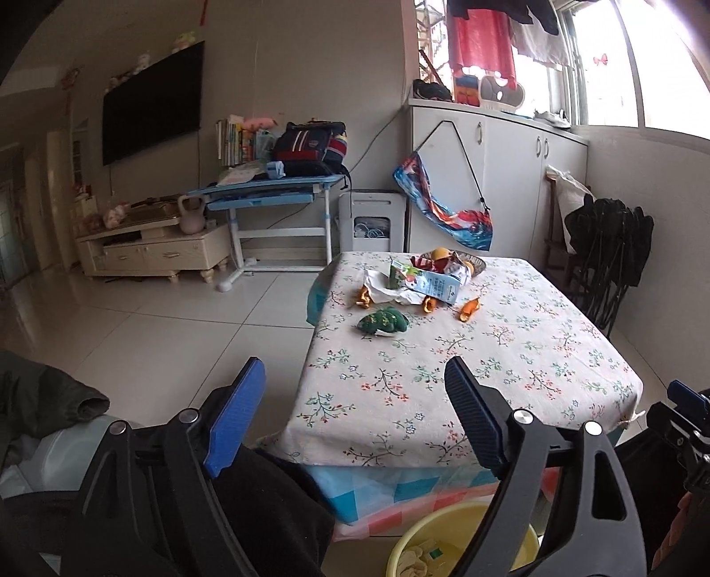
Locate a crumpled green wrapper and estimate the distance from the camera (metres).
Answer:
(384, 322), 0.370 metres

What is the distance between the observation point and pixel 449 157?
1252mm

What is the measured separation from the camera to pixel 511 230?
1400mm

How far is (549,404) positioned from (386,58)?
1785mm

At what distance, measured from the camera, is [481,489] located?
12.05 inches

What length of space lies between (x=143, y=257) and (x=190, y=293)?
516mm

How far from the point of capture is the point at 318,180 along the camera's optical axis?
1.086m

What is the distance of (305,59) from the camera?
120.3cm

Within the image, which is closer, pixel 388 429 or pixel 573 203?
pixel 388 429

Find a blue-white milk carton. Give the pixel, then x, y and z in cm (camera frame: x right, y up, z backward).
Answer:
[437,284], at (14.1, 0.6, -44.1)

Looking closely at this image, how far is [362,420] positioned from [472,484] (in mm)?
221

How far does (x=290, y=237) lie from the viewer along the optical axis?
1717 millimetres

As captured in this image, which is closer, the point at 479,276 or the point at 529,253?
the point at 479,276

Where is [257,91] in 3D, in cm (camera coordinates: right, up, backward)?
(-59.6, 122.6, -130.5)

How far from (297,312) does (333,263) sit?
615mm

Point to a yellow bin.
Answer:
(426, 524)

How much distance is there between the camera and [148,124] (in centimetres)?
132.8

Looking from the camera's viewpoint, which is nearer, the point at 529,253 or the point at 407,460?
the point at 407,460

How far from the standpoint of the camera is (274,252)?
1.776 meters

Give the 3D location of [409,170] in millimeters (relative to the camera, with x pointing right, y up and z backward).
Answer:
(287, 596, -1272)
